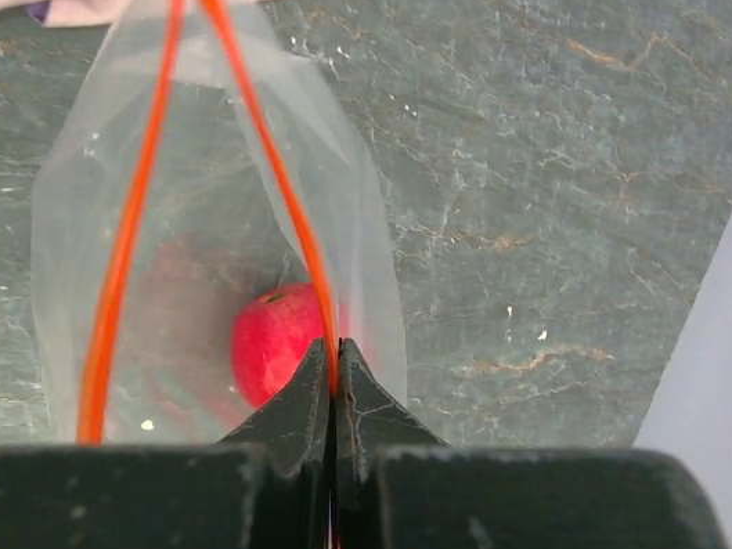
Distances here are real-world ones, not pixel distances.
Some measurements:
Let me check the distance from the spot at (176, 339) to the spot at (562, 166).

33.2 cm.

Give the depth of the spot at (176, 339) relative to the camera.

32.0 cm.

How far is the spot at (587, 101) located from the spot at (368, 427)?

44.5 cm.

Let me know the depth of the spot at (729, 469).

51.4 cm.

Checking: how far is the spot at (368, 427) from my camera right now?

8.5 cm.

How far back from the lens is the spot at (523, 346)?

46.1 cm.

What's the range from the camera to the spot at (587, 101)?

45.6 cm.

